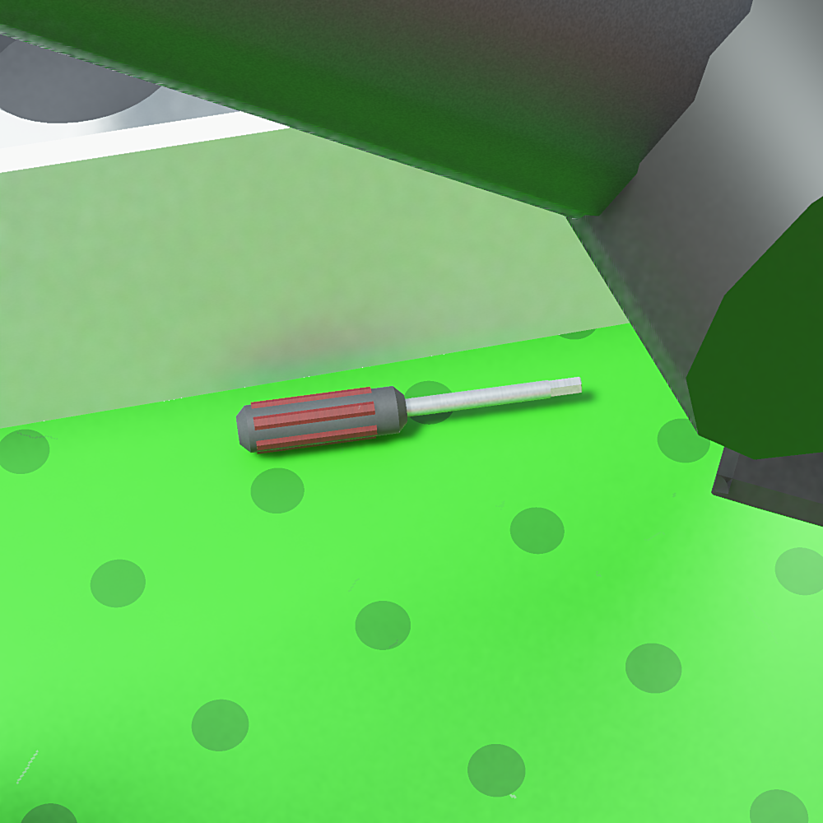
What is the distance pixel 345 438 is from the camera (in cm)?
70.9

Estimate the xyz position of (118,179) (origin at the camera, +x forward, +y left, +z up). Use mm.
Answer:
(635, 80, 63)

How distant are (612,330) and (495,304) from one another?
0.146 ft

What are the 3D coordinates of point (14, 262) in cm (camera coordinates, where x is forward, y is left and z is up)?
(65.5, 11.2, 4.2)

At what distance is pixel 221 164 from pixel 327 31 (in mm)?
336

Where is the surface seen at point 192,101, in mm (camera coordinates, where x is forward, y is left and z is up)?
(790, 74, 105)

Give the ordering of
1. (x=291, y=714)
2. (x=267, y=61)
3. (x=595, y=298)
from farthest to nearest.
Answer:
(x=595, y=298) > (x=291, y=714) > (x=267, y=61)

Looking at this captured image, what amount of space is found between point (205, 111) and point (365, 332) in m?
0.12

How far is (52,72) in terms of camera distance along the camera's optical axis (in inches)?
27.81

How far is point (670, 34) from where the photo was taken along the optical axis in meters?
0.32

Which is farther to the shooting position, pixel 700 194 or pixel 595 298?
pixel 595 298

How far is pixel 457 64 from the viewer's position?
0.31 meters

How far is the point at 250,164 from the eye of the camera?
25.23 inches

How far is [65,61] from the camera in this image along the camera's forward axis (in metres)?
0.70

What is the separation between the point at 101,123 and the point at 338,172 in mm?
161

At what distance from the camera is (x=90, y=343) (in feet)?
2.28

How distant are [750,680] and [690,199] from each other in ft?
1.22

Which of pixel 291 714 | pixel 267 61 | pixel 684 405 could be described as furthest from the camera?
pixel 291 714

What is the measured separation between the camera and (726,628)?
683mm

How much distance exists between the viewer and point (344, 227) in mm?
673

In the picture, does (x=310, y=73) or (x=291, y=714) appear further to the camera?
(x=291, y=714)

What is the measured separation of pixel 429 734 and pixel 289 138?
173 millimetres

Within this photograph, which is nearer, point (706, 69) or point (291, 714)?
point (706, 69)
